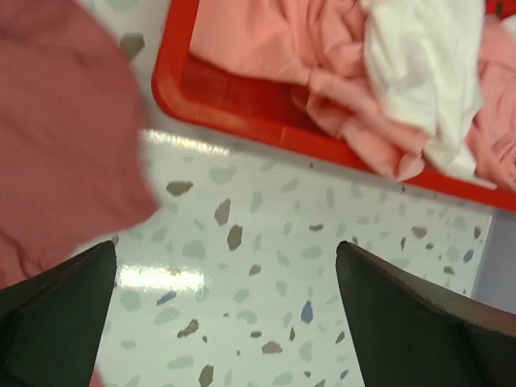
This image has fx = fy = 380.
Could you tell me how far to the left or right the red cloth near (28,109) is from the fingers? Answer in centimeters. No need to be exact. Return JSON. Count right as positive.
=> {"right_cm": -12}
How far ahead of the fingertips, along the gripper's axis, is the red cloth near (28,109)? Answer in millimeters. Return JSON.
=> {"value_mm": 114}
